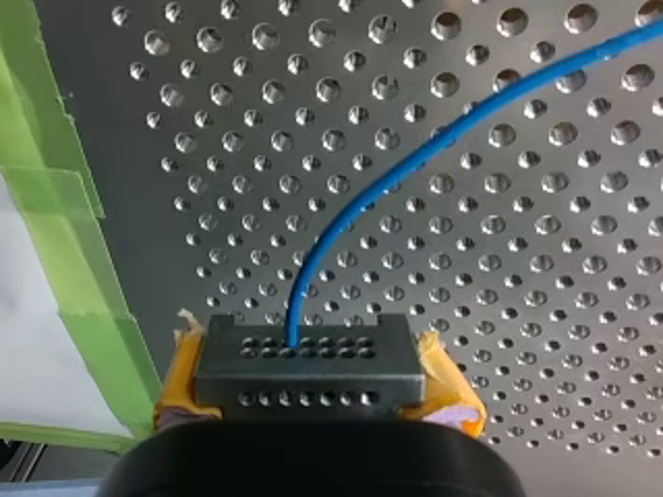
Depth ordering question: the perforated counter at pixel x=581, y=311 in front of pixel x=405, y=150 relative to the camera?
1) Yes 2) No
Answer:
2
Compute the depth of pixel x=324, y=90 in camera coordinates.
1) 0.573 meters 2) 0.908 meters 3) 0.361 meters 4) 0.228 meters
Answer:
4
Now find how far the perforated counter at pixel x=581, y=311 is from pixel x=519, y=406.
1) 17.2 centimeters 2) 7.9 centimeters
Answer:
2
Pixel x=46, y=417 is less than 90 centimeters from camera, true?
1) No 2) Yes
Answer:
2
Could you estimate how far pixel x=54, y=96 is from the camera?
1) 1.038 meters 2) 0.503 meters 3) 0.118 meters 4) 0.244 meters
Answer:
4
